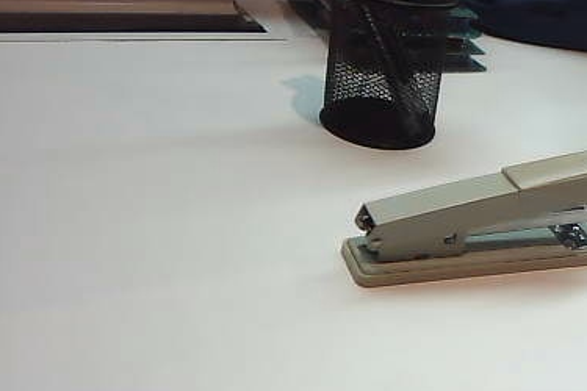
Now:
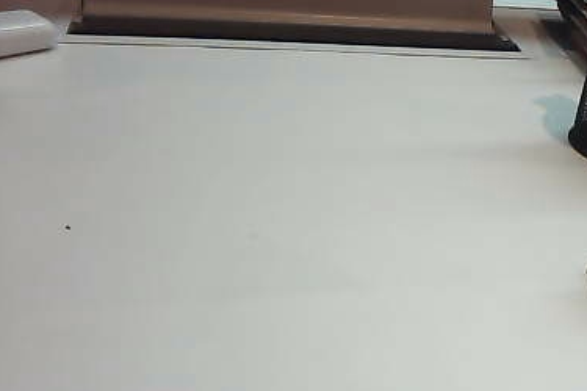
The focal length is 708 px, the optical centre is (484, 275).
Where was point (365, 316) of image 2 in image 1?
[89, 329]
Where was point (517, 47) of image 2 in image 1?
[262, 28]
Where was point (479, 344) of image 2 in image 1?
[225, 341]
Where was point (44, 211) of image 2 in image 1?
out of view
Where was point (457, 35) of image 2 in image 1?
[195, 17]
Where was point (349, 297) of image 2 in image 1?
[69, 311]
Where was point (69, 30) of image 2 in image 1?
out of view
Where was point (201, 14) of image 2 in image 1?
out of view
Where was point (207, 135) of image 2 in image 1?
out of view
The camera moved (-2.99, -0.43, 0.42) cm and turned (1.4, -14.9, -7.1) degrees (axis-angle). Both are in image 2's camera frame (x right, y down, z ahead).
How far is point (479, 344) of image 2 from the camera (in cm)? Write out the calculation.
Match in image 1: (225, 341)
Lens distortion: small
With the camera's turn undone = (225, 341) rotated by (-1.4, 14.9, 7.1) degrees = (412, 334)
Disparity in x = 412 - 479 = -67 px
Pixels from centre = 412 - 484 = -72 px
Depth = (focal length * move right - pixels from centre * move ahead) / disparity = (708 * (-2.99) - (-72) * 0.42) / (-67) = (-2116.92 - (-30.24)) / (-67) = -2086.68 / (-67) = 31.1 cm
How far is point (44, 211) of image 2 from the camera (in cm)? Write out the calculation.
Match in image 1: out of view, so can't triangulate
Depth by eye ≈ 36.0 cm
